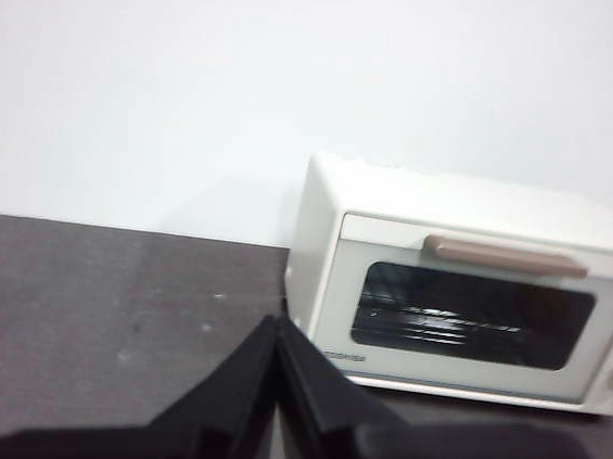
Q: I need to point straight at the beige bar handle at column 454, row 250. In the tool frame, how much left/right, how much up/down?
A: Right by 5.7in and down by 3.3in.
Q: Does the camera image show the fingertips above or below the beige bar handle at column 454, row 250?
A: Below.
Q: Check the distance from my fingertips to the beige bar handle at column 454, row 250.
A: Roughly 12.4in.
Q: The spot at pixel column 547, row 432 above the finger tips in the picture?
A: No.
